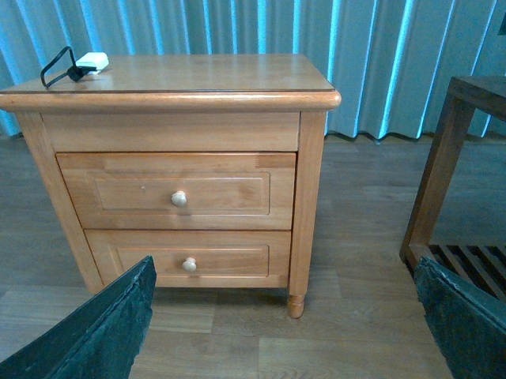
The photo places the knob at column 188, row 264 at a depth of 0.58 meters.
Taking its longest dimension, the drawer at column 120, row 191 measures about 0.37 meters.
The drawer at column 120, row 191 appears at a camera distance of 0.51 meters.
